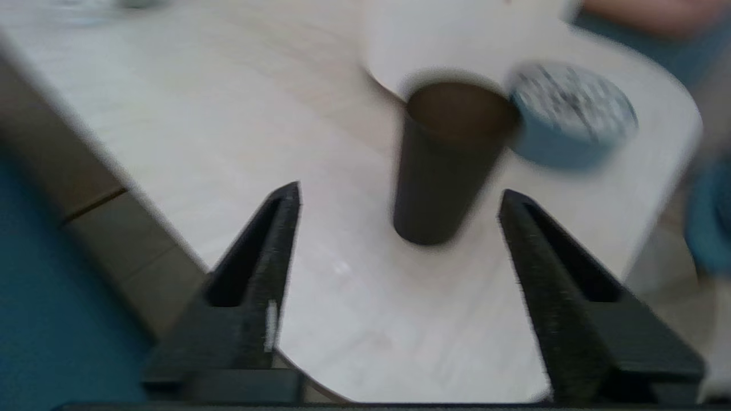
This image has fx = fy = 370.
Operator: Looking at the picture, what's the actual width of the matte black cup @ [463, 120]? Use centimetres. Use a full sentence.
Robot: The width of the matte black cup @ [463, 120] is 6 centimetres.
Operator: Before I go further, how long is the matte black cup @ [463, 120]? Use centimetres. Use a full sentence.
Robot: From one end to the other, the matte black cup @ [463, 120] is roughly 13 centimetres.
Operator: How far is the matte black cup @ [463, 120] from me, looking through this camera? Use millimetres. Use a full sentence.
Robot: The estimated depth of the matte black cup @ [463, 120] from the camera is 283 millimetres.
